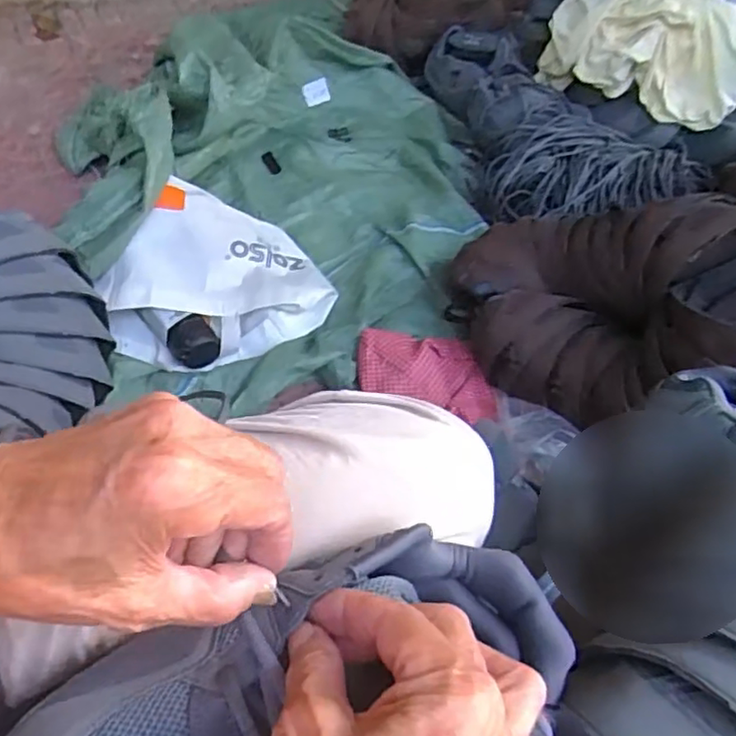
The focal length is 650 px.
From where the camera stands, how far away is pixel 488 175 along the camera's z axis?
1.14 metres

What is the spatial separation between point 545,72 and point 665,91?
0.743 feet

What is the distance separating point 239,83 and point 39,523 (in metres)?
0.87

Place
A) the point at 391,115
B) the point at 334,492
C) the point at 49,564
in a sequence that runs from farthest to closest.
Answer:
the point at 391,115 > the point at 334,492 > the point at 49,564

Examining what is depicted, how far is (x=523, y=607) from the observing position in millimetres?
320

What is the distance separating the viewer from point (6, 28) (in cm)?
112.4

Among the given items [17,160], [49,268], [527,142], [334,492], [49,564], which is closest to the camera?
[49,564]

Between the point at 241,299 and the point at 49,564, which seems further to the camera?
the point at 241,299

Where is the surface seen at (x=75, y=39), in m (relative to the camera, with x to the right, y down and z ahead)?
(-0.525, -0.588, 1.130)

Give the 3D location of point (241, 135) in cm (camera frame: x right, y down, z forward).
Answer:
(-21.4, -39.4, 108.1)

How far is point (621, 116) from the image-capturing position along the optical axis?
1.20 m

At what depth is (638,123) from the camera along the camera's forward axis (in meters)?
1.18

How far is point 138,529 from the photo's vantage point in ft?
0.66

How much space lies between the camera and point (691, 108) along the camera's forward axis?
114.9cm

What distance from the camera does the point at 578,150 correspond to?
1064 mm

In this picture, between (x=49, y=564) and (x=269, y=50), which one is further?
(x=269, y=50)

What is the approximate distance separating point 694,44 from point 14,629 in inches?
50.52

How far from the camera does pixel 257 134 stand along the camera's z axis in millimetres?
1117

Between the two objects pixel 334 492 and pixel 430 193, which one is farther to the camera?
pixel 430 193

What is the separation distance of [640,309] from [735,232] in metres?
0.13

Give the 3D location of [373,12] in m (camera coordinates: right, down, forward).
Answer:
(0.010, -0.681, 1.233)

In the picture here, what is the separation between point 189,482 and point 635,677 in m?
0.22

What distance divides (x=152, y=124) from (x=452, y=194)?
0.49 meters
